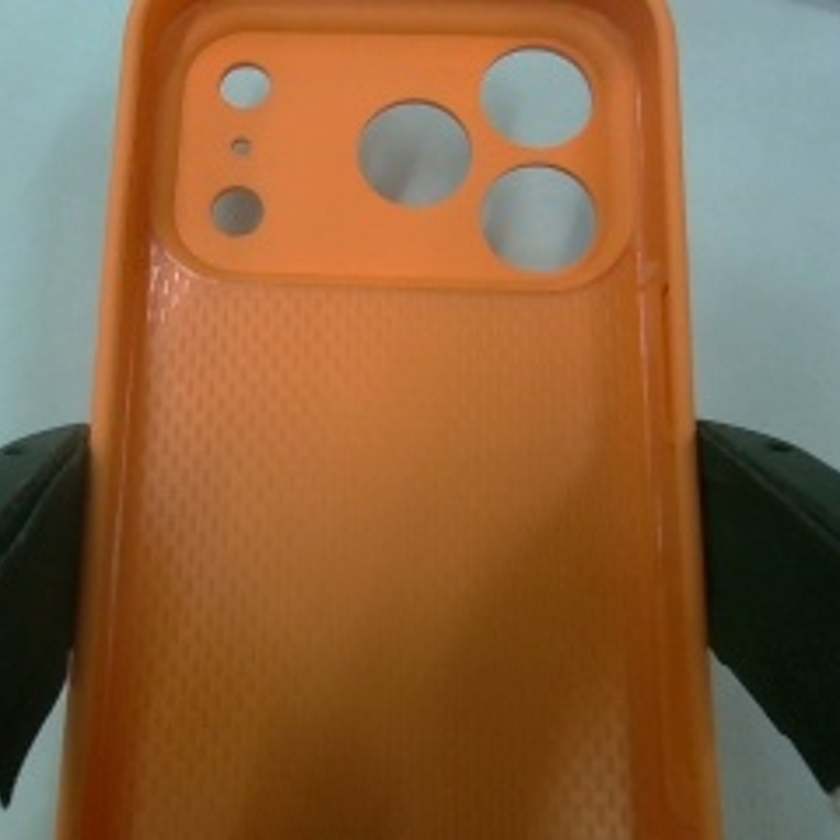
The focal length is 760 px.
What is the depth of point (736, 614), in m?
0.080
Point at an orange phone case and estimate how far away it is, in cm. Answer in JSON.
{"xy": [390, 656], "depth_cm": 8.7}
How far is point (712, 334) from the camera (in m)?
0.129
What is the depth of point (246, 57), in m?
0.100
